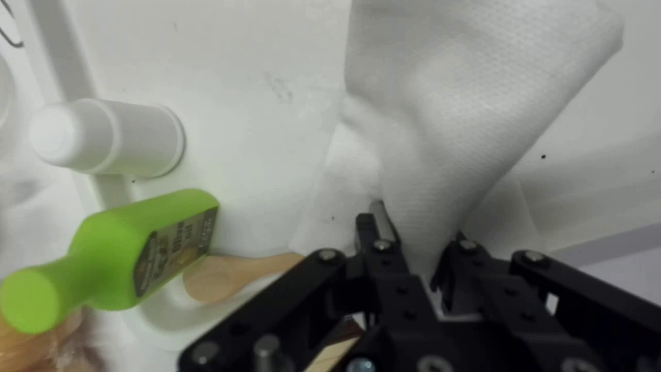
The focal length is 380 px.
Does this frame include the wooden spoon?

yes

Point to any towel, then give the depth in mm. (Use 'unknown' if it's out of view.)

<465, 104>, 119 millimeters

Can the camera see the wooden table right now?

no

